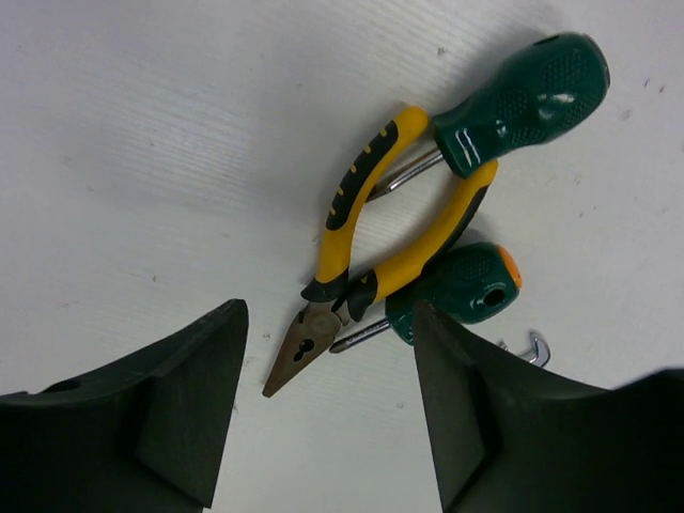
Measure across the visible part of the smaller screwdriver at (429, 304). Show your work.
Actual span ≈ 9.9 cm
Edges: (334, 352), (515, 261)
Span in pixels = √((515 - 334)² + (352 - 261)²) = 203 px
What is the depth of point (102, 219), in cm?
18.1
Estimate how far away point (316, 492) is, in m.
0.282
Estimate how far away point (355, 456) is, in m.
0.266
